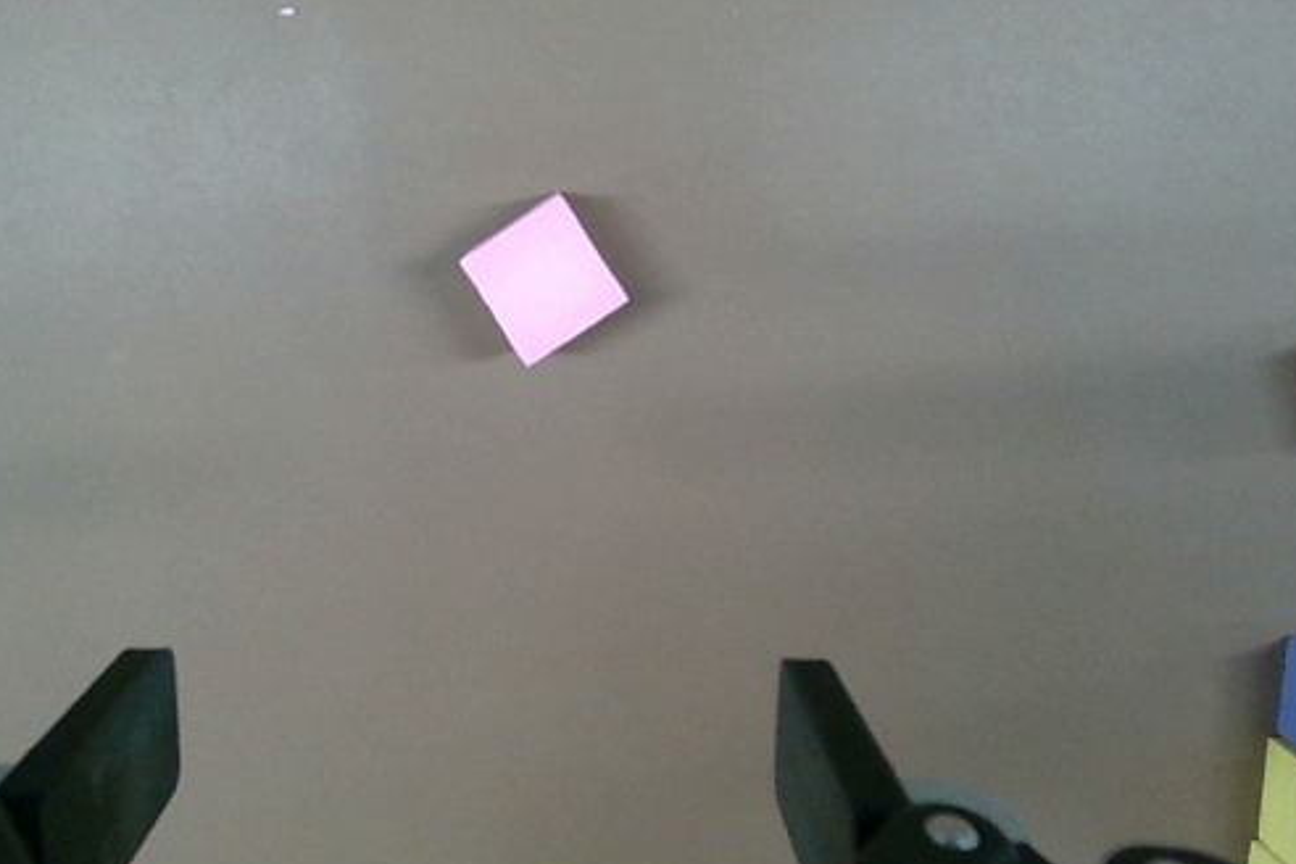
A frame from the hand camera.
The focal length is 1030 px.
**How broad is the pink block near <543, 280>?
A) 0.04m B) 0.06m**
B) 0.06m

